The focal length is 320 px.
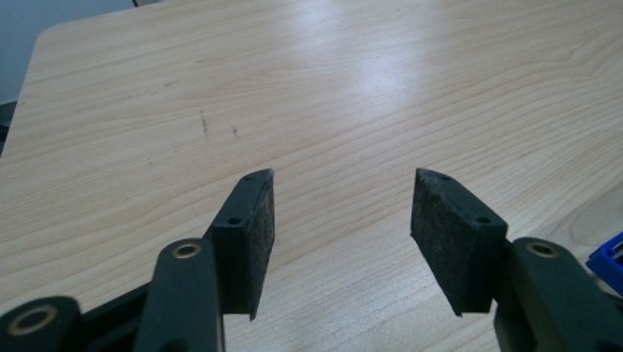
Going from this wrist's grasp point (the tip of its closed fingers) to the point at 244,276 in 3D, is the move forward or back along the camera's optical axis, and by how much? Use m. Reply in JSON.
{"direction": "back", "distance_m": 0.037}

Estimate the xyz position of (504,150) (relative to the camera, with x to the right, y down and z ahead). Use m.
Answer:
(0.129, -0.017, 0.212)

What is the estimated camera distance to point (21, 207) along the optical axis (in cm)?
20.7

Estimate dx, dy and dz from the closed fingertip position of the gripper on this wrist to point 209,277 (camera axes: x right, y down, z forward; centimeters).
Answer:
(-2.9, 1.2, -5.3)

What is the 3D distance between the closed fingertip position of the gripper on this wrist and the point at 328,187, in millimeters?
89

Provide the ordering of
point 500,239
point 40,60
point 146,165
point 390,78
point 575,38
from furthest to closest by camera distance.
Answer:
point 40,60, point 575,38, point 390,78, point 146,165, point 500,239

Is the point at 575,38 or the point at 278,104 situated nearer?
the point at 278,104

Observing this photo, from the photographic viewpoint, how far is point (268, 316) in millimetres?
154

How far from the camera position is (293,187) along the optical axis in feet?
0.669

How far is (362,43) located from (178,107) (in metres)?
0.184

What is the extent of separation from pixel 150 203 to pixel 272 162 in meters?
0.082

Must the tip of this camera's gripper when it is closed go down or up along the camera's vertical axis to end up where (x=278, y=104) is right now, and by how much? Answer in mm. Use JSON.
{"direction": "up", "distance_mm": 66}

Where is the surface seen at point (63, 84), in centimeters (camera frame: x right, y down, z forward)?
(-23.7, -8.8, 30.2)

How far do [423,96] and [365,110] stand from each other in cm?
5.1

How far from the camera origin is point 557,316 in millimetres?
50

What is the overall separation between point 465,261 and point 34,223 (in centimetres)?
24.4

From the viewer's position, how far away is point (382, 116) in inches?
9.53

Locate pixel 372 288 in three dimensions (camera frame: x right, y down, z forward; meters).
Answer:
(0.030, 0.056, 0.159)

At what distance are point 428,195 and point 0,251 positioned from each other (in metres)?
0.240

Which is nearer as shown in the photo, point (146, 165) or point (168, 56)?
point (146, 165)

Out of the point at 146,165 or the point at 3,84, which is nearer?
the point at 146,165

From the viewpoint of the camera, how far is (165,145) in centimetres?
23.7

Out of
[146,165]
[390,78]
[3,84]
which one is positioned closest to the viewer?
[146,165]

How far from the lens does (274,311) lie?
15.5 centimetres

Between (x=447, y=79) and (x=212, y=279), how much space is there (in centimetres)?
26.5

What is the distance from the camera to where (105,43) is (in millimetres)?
351

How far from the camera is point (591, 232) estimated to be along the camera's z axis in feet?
0.559
